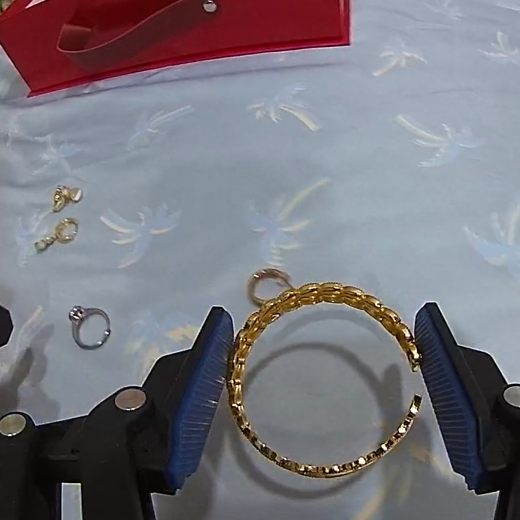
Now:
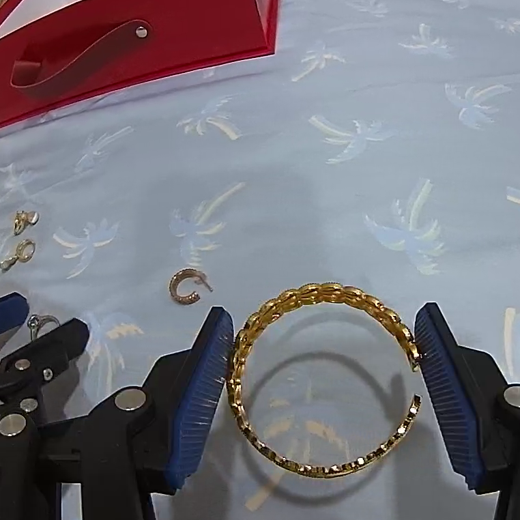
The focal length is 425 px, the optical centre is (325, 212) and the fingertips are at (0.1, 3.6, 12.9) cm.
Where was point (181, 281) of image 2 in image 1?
[261, 281]
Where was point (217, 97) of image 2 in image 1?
[290, 84]
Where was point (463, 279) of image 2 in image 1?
out of view
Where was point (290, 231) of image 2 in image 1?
[382, 236]
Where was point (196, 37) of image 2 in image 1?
[265, 19]
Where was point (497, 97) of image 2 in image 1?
out of view
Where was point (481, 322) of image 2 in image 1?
out of view
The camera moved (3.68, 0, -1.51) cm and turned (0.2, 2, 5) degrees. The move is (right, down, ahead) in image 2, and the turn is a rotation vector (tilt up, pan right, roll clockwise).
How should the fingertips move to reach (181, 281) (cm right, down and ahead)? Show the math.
Same point in image 1: (261, 281)
Lens distortion: too large to triangulate
Estimated depth ≈ 19.3 cm
Right of the camera ≈ -6.9 cm
Down from the camera ≈ 3.3 cm
Offset = (right, down, depth) - fingertips = (-6.9, 3.3, 19.3) - (0.1, 3.6, 12.9) = (-7.0, -0.3, 6.4) cm
Between the fingers? no
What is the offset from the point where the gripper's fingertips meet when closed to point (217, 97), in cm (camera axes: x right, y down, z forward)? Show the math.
Same point in image 1: (290, 84)
Lens distortion: too large to triangulate
Estimated depth ≈ 28.8 cm
Right of the camera ≈ -7.7 cm
Down from the camera ≈ -8.2 cm
Offset = (right, down, depth) - fingertips = (-7.7, -8.2, 28.8) - (0.1, 3.6, 12.9) = (-7.8, -11.8, 15.9) cm
Between the fingers? no
